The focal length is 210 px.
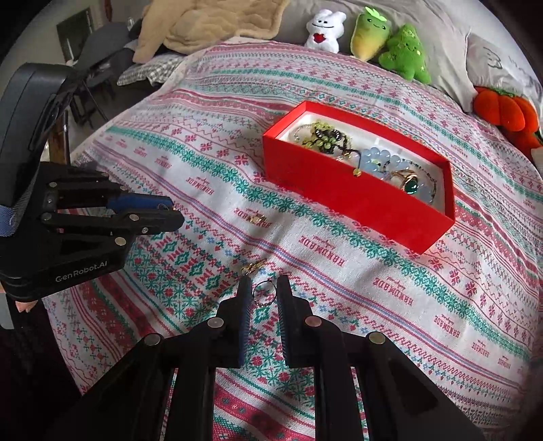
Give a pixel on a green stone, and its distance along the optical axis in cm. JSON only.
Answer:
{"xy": [409, 183], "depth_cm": 14.8}

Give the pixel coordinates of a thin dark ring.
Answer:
(265, 294)

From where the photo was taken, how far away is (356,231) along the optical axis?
0.562ft

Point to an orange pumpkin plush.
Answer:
[505,112]

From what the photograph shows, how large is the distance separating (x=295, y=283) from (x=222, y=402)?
0.350ft

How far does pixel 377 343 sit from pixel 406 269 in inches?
4.49

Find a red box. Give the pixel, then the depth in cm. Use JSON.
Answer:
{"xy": [356, 200], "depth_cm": 16.7}

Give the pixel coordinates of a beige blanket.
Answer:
(210, 20)

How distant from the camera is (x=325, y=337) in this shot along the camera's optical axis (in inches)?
2.62

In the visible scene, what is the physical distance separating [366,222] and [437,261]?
0.087 metres

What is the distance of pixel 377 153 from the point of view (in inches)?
6.93

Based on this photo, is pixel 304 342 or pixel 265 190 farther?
pixel 265 190

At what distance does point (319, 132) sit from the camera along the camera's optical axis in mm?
175

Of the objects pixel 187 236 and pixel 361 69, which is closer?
pixel 187 236

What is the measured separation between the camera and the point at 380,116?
9.86 inches

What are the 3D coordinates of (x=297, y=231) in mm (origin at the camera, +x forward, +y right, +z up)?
(176, 27, -2)

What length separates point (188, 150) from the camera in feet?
0.767

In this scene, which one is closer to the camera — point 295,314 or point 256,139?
point 295,314

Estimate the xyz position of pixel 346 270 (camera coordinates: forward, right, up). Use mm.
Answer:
(160, 66, -34)

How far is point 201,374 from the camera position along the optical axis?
0.050m

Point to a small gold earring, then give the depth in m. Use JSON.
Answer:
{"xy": [256, 218], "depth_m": 0.188}

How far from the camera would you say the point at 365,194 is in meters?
0.156

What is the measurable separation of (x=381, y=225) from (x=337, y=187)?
2.15 inches
